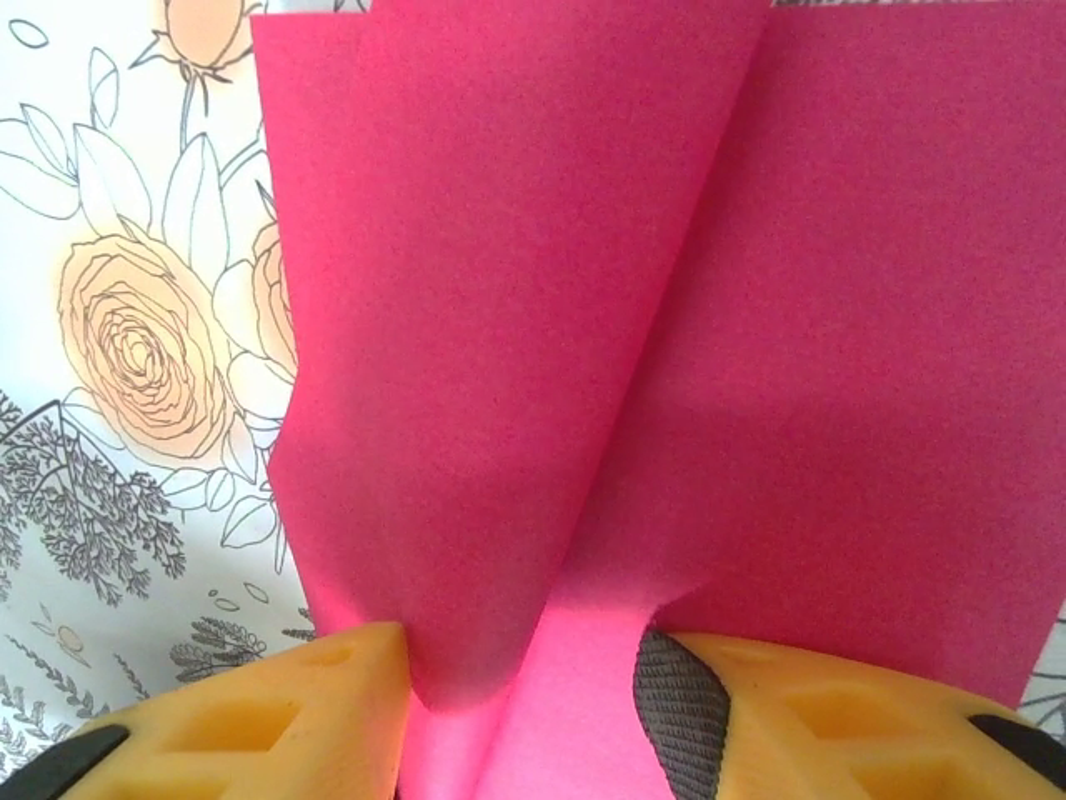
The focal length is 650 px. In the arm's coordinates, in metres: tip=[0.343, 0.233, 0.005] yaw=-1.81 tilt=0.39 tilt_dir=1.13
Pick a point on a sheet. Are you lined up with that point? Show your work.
Sheet: at (502, 334)
Where the gripper would land: (546, 647)
Offset right in the picture: about -0.002 m
Offset up in the picture: about 0.048 m
Picture right, in the arm's axes = (cos(yaw), sin(yaw)) = (cos(-1.81), sin(-1.81)) = (-0.237, -0.972)
Picture up, in the arm's axes = (-sin(yaw), cos(yaw)) = (0.972, -0.237)
Move = offset right * picture right + offset up * picture up = -0.002 * (-0.237, -0.972) + 0.048 * (0.972, -0.237) = (0.047, -0.009) m
New position = tip + move = (0.343, 0.233) + (0.047, -0.009) = (0.390, 0.224) m
Distance to move = sqrt(0.047^2 + (-0.009)^2) = 0.048 m
Lined up (within 0.02 m)? 0.048 >= 0.02, so no
